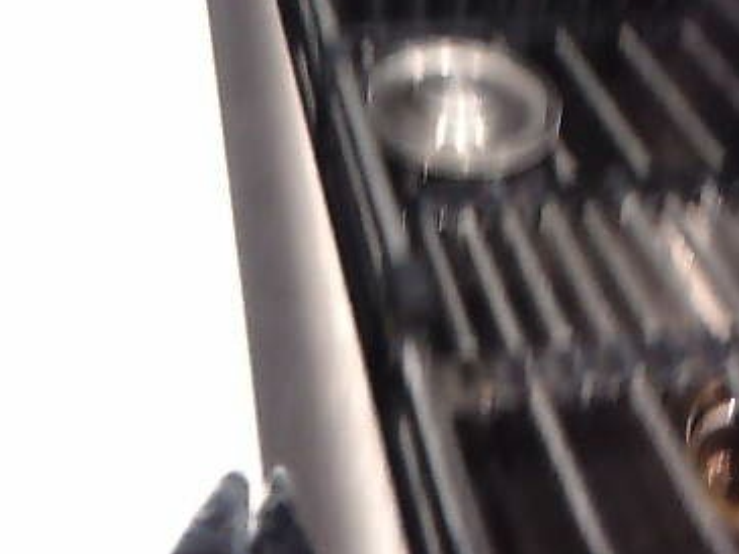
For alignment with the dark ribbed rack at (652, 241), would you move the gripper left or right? right
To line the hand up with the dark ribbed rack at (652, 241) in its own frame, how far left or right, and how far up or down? right 118 millimeters; down 113 millimeters
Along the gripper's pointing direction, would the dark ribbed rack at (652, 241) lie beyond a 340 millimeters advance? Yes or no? no
